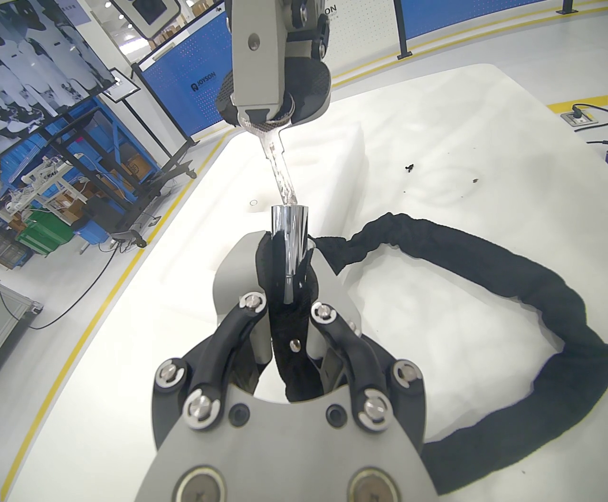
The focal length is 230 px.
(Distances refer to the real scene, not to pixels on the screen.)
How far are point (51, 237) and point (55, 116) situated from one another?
2.411 meters

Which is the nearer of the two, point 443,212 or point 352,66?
point 443,212

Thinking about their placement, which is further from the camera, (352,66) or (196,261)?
(352,66)

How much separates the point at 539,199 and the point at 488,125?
154mm

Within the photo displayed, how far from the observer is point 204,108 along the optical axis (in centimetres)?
297.3

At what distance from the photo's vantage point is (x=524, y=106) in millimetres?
279

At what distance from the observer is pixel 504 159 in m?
0.240

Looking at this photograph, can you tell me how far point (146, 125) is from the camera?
2555 millimetres

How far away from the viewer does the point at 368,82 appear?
2124mm

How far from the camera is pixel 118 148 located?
2419 millimetres

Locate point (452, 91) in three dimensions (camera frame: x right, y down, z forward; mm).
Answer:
(277, -281, 367)

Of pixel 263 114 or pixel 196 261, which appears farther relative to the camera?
pixel 196 261

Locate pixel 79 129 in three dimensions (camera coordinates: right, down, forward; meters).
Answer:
(-1.737, -1.030, 1.729)

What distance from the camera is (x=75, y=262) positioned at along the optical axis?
244.1cm

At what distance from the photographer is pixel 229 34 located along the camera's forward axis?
2270 millimetres

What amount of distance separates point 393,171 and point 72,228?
328.7 centimetres

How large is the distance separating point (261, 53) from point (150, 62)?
12.691 ft
